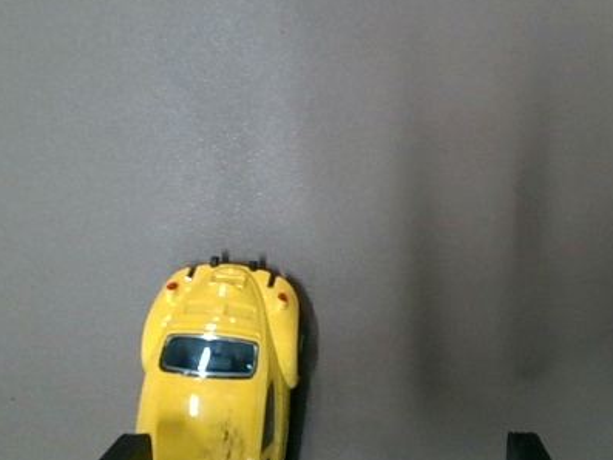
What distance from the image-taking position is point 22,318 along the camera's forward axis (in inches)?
7.91

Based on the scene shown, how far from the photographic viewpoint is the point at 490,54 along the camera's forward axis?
0.177 meters

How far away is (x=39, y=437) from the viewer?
205mm

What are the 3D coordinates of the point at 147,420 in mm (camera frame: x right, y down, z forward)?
(-42, 50, 164)

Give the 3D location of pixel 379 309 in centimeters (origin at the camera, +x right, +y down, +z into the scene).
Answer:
(2.3, 2.5, 19.0)

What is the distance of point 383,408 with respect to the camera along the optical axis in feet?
0.635

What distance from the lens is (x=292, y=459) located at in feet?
0.650

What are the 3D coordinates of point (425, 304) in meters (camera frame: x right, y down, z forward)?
(0.038, 0.024, 0.188)

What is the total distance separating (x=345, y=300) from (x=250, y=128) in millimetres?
61

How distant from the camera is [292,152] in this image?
186 mm

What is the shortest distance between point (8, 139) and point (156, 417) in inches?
3.89

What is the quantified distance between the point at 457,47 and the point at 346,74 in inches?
1.38

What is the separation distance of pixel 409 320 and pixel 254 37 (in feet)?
0.328

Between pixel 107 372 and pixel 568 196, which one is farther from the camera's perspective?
pixel 107 372

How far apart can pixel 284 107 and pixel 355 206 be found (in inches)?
1.47

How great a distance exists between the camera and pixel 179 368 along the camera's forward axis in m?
0.162

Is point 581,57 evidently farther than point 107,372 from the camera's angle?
No

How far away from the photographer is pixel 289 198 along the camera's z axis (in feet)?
0.617

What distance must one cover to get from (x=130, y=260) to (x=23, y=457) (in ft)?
0.249

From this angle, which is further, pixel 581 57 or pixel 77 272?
pixel 77 272

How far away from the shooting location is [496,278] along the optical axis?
0.606 feet
